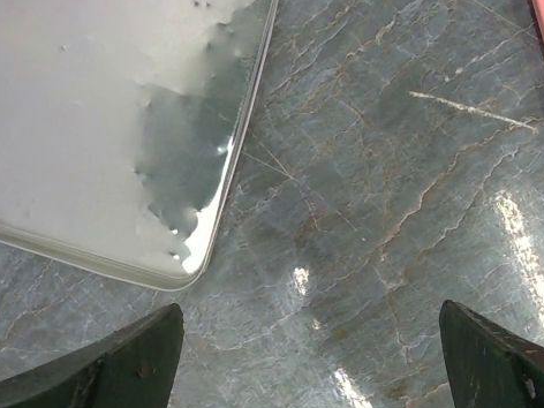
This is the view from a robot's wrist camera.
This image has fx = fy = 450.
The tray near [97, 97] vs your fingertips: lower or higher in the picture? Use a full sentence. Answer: In the picture, the tray near [97, 97] appears higher than the fingertips.
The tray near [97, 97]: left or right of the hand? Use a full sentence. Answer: In the photo, the tray near [97, 97] is found to the left of the gripper.
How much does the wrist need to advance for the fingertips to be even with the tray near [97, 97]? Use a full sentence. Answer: Along the gripper's pointing direction, the tray near [97, 97] lies ahead of the fingertips by 14.3 centimeters.
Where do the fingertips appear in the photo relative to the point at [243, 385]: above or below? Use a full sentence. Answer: The fingertips appear above the point at [243, 385] in the photo.
